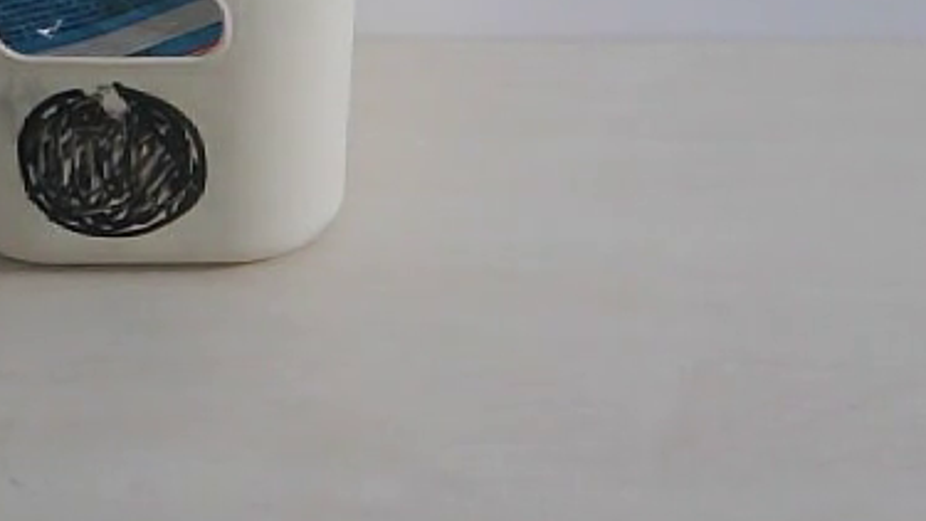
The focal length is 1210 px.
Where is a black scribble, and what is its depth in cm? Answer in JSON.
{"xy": [112, 156], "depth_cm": 44.0}
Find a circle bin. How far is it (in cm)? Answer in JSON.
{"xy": [238, 127], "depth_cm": 43.6}
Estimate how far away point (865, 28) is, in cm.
65.6
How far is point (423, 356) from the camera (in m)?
0.430
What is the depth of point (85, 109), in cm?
42.7
